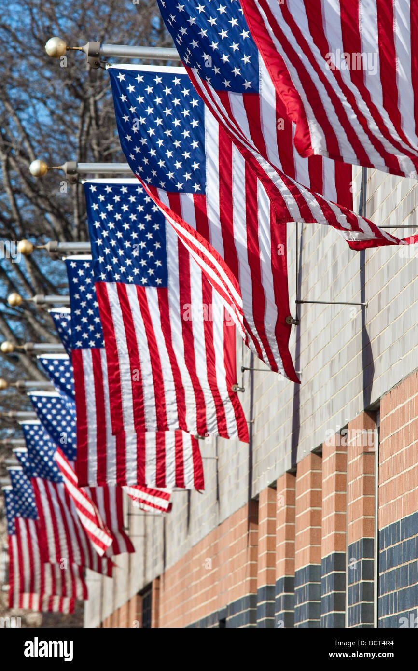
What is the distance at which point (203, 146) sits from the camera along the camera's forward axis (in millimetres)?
11375

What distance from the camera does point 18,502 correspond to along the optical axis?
2736 cm

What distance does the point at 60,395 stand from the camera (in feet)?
68.5

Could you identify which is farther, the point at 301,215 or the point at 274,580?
the point at 274,580

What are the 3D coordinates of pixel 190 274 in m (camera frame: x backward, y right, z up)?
(-13.01, -0.19, 0.65)

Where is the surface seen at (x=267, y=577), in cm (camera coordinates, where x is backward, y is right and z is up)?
(-1421, 69, -282)

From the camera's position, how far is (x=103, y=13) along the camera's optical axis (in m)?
28.0

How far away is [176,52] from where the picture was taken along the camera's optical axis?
1167cm

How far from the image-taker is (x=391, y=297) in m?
9.57

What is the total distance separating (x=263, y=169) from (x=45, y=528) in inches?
677

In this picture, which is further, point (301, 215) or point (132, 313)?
point (132, 313)

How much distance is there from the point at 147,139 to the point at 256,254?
164 centimetres

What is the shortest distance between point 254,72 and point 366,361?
2596mm

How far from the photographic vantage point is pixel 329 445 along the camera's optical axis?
11250mm

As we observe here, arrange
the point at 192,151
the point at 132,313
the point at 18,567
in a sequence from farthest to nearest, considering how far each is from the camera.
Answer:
the point at 18,567 > the point at 132,313 > the point at 192,151

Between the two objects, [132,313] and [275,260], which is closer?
[275,260]

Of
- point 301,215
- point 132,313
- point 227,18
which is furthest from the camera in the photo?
point 132,313

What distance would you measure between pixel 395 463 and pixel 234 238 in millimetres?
2574

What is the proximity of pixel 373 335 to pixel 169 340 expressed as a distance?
3.62 metres

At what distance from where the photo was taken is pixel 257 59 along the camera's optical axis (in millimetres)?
9344

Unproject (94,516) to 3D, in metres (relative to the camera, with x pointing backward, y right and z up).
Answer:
(-21.39, -2.01, -3.19)

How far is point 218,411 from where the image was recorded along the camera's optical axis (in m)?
13.2

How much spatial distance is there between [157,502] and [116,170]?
21.4 ft
